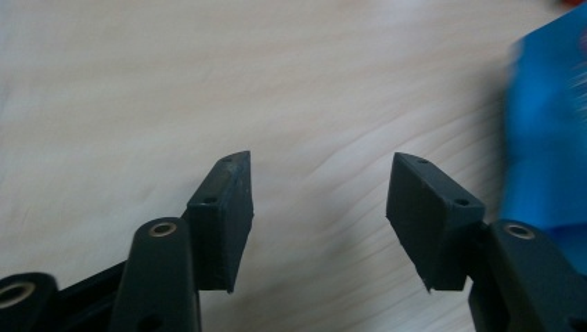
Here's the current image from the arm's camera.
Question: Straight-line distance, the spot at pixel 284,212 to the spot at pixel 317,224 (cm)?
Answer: 1.4cm.

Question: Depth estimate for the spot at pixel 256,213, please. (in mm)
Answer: 118mm.

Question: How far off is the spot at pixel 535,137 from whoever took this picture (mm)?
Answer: 115mm.

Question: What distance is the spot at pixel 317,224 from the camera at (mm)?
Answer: 118mm.

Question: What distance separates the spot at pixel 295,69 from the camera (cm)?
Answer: 15.6cm.

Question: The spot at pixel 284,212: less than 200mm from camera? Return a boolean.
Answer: True

